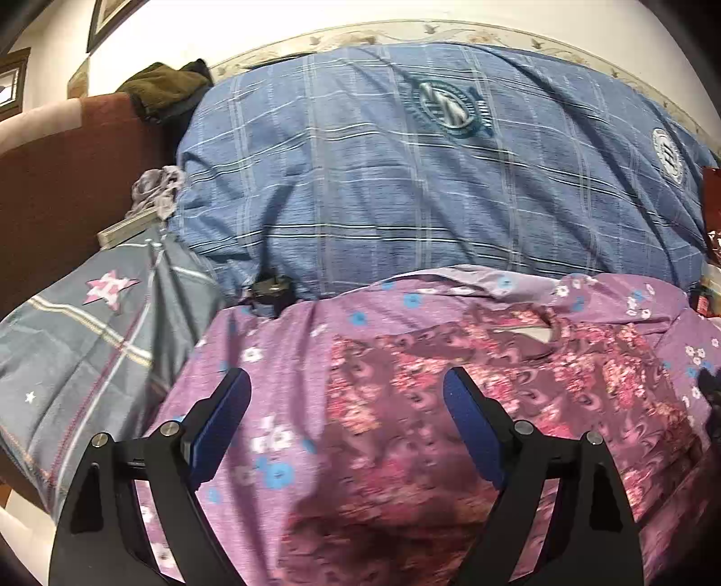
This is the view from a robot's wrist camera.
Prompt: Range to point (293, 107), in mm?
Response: around 374 mm

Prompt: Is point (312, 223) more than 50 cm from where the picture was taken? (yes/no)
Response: no

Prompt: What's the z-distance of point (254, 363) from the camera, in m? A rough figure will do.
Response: around 0.29 m

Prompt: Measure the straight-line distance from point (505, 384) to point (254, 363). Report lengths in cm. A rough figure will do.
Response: around 26 cm

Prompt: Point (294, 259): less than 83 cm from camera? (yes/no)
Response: yes

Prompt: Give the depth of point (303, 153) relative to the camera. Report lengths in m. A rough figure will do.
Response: around 0.39 m

